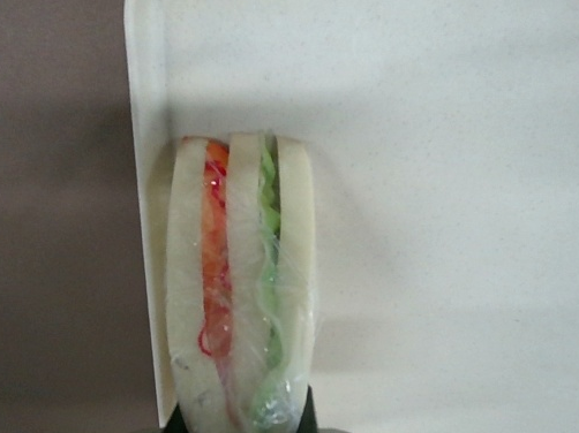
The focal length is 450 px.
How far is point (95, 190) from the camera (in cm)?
18.8
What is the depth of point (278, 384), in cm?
12.2
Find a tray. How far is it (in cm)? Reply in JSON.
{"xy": [465, 212], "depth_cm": 18.3}
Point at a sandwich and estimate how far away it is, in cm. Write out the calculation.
Position in the image: (239, 294)
Opposite edges: (166, 333), (314, 333)
Span in the image = 314 - 166 = 148 px
Real span ≈ 4.3 cm
Depth = focal length * real span / span in the image = 450 * 4.3 / 148 = 13.1 cm
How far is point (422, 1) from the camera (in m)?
0.15
